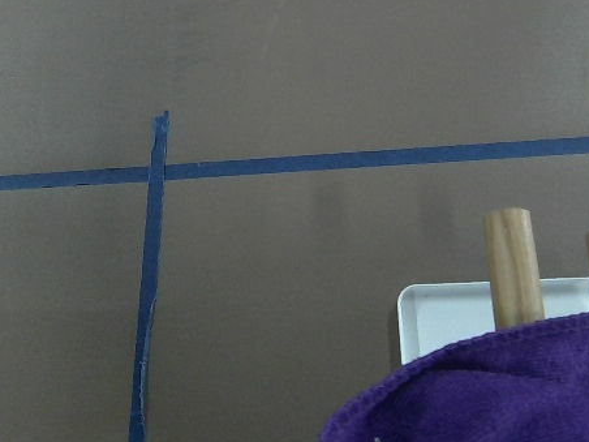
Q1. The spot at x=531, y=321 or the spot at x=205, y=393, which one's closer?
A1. the spot at x=531, y=321

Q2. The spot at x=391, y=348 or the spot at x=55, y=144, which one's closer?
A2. the spot at x=391, y=348

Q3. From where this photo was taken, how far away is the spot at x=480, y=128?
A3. 34.8 cm

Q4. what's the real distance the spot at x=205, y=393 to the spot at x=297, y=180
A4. 12.9 cm

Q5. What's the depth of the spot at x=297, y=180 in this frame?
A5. 35.8 cm

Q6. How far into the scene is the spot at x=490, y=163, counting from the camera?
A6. 34.1 cm

